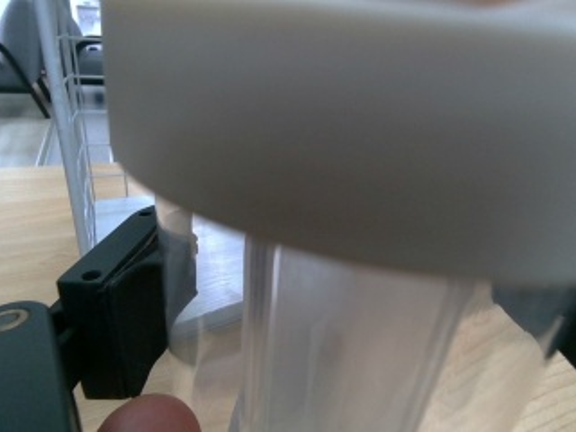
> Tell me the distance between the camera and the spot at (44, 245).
0.29 m
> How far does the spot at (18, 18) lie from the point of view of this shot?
2.70 m
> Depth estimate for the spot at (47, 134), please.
2.61 m
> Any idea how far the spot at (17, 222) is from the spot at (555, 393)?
0.39 m
